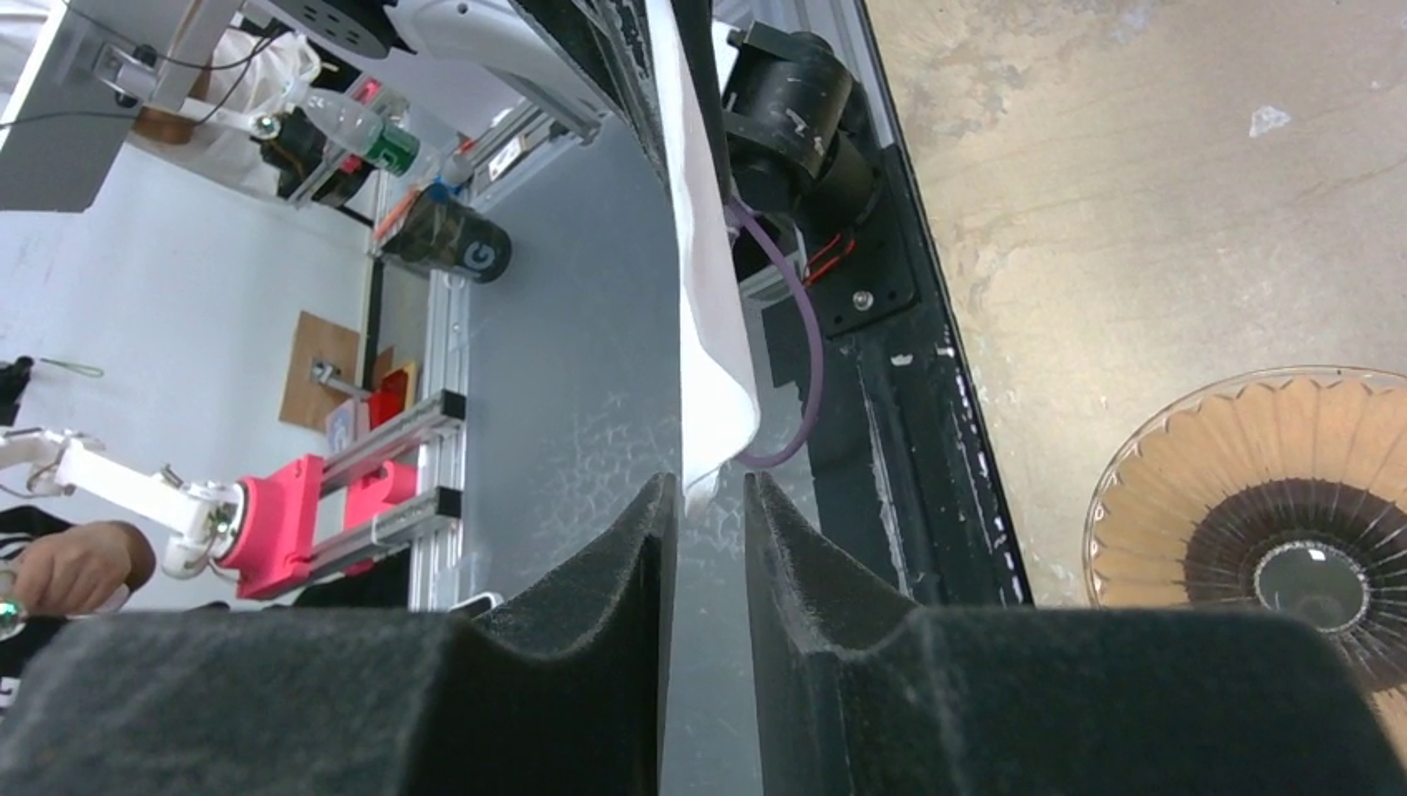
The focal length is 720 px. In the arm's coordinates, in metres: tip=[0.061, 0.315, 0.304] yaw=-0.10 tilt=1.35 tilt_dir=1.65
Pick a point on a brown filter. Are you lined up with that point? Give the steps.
Brown filter: at (1248, 509)
Where the gripper would land if lowered straight down: (1079, 612)
Gap right in the picture: about 0.084 m
Gap up in the picture: about 0.011 m
Picture right, in the arm's axes = (cos(yaw), sin(yaw)) = (cos(-0.10), sin(-0.10)) = (0.995, -0.100)
Picture up, in the arm's axes = (-sin(yaw), cos(yaw)) = (0.100, 0.995)
Move = gap right * picture right + gap up * picture up = 0.084 * (0.995, -0.100) + 0.011 * (0.100, 0.995) = (0.085, 0.003) m
New position = tip + move = (0.061, 0.315) + (0.085, 0.003) = (0.146, 0.318) m
Length of the move = sqrt(0.085^2 + 0.003^2) = 0.085 m
Lined up (within 0.02 m)? 0.085 >= 0.02, so no
